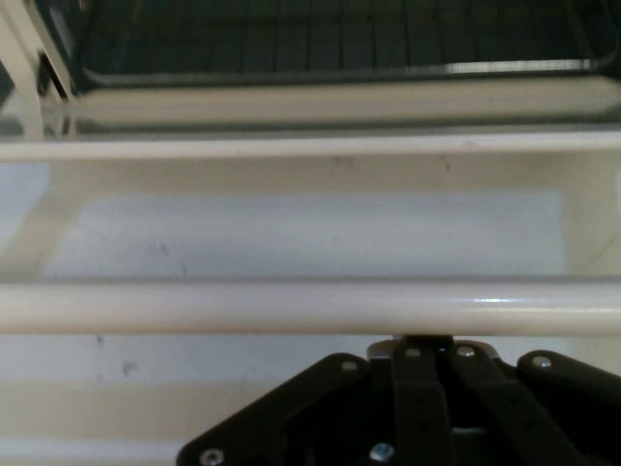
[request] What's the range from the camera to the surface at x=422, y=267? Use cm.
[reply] 36.4 centimetres
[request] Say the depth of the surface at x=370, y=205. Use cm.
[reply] 40.0 centimetres
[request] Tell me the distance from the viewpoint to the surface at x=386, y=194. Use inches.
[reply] 15.9 inches
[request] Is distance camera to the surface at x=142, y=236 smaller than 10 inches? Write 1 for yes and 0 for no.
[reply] 0
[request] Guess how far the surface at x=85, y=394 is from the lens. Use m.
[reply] 0.336 metres
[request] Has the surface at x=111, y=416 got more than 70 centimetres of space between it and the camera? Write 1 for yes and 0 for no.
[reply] 0
